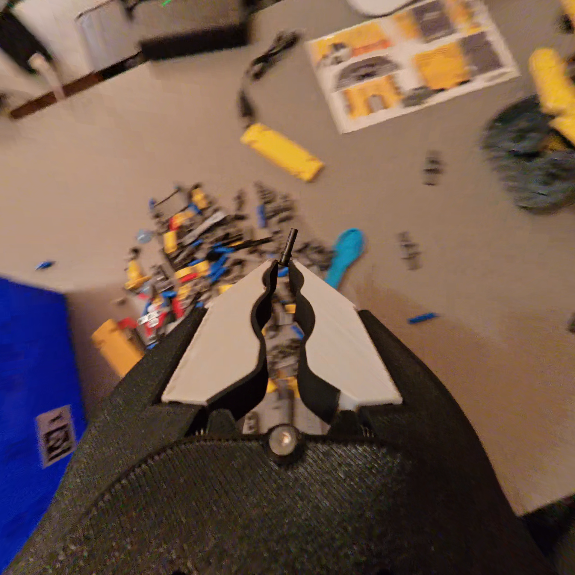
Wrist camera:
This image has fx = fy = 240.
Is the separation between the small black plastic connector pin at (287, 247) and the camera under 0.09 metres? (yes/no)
no
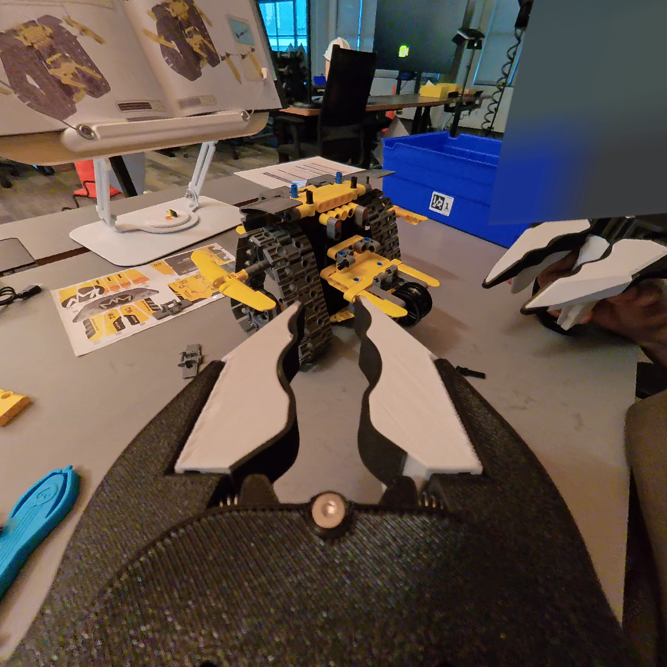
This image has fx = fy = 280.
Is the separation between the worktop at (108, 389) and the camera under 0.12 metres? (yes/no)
no
